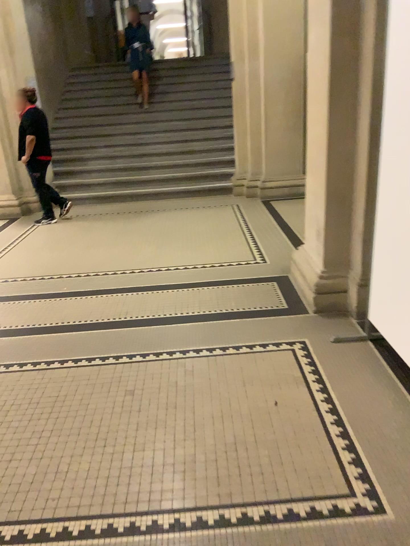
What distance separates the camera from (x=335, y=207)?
2.98 m

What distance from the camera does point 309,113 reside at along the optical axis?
2865 millimetres

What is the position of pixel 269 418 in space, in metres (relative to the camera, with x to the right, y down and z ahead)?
(0.30, 0.69, 2.09)

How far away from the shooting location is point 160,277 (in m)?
3.79

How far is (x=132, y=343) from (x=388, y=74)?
199 centimetres

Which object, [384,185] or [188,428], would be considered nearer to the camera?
[188,428]

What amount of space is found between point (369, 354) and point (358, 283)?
0.51 meters

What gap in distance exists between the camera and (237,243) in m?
4.57

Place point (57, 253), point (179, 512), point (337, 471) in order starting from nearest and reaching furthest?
point (179, 512), point (337, 471), point (57, 253)

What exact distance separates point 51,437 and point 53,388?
38cm

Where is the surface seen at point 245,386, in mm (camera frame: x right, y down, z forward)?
(212, 610, 2334)

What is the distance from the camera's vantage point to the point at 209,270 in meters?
3.87

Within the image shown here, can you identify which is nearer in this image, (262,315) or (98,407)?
(98,407)

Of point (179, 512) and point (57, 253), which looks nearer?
point (179, 512)

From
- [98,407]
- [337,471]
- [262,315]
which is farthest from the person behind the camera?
[262,315]

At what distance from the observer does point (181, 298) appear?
133 inches

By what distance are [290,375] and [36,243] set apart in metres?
3.43

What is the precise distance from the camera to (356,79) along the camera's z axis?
2.61 meters

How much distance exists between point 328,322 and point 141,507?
167cm

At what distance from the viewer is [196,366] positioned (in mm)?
2537

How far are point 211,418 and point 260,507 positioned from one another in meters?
0.54

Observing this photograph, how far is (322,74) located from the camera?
2.71m

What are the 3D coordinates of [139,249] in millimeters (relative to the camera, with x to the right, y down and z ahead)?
(-648, -173, 4520)
